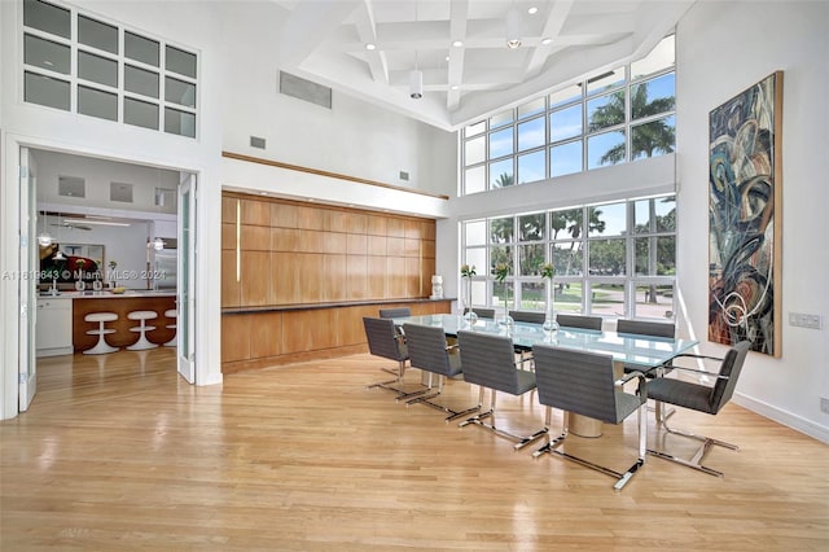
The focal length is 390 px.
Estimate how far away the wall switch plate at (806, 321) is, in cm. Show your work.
Edge pixels: (788, 318), (821, 322)
Real size ≈ 30.8 cm
Size in the image = √((821 - 788)² + (322 - 318)²) = 33 px
Distance = focal length · real size / size in the image = 390 · 30.8 / 33 = 364.0 cm
